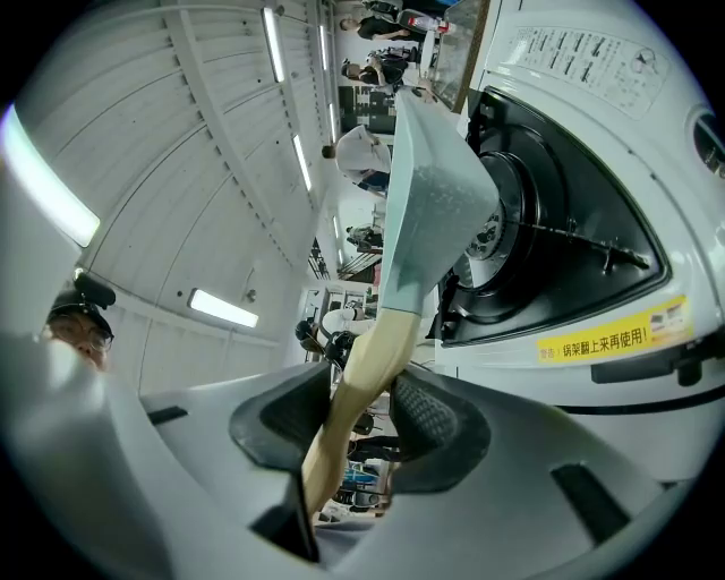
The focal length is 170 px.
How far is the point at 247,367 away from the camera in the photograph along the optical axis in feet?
8.384

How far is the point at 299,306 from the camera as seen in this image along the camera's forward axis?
4088 millimetres

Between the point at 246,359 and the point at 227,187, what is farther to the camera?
the point at 246,359

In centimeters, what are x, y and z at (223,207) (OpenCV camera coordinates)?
(-184.1, -103.4, 177.9)

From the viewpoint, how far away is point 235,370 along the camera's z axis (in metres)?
2.221

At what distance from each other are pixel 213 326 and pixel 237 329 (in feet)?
1.678

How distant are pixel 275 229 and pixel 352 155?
1.891 m

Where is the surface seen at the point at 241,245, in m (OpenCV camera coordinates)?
(-1.869, -0.628, 2.287)

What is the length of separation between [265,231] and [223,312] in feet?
5.910

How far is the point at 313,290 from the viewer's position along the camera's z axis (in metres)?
4.115

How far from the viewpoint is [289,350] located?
3794 mm

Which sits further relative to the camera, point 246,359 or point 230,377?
point 246,359

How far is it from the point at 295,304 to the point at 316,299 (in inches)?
22.30

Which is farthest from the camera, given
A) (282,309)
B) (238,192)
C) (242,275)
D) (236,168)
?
(282,309)

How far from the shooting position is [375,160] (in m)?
1.957

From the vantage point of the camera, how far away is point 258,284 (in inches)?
113.34

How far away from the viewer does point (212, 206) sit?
1.594 meters
